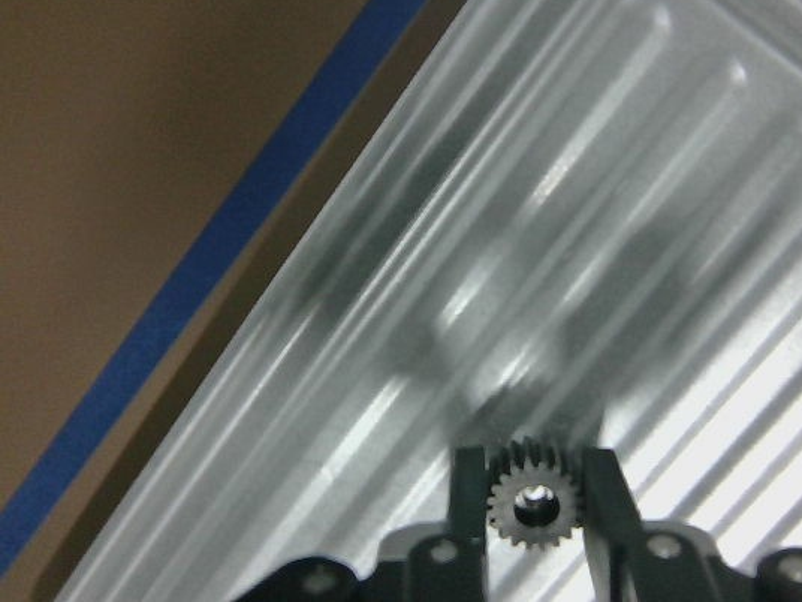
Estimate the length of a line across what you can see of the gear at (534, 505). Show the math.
Real size ≈ 2.2 cm
Edges: (531, 547), (539, 443)
Size in the image = sqrt((539 - 531)^2 + (547 - 443)^2) = 104 px
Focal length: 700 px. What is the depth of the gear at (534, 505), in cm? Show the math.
Depth = focal length * real size / size in the image = 700 * 2.2 / 104 = 14.8 cm
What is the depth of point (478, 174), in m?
0.149
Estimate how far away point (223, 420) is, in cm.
16.2
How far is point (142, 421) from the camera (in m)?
0.166
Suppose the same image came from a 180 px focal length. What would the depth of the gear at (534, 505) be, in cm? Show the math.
Depth = focal length * real size / size in the image = 180 * 2.2 / 104 = 3.8 cm
